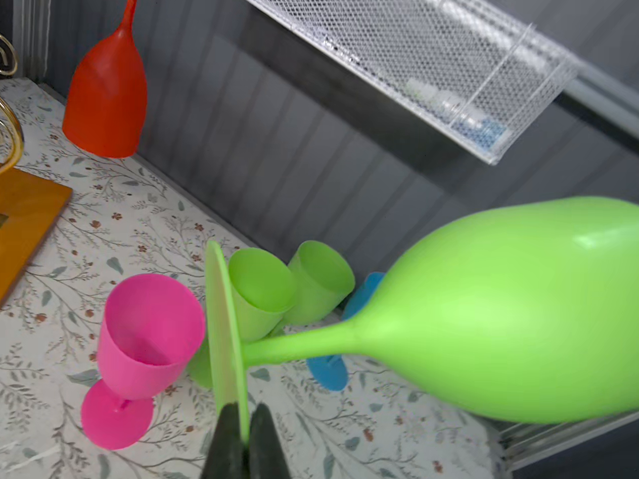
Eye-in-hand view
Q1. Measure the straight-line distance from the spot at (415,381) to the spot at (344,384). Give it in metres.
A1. 0.449 m or so.

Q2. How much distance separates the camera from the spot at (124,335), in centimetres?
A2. It's about 30.0 cm away.

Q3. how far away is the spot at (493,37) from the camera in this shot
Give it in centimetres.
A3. It's 44.3 cm away.

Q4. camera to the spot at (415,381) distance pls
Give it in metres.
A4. Close to 0.134 m.

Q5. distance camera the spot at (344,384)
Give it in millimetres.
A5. It's about 553 mm away.

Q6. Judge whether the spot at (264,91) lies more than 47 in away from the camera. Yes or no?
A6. no

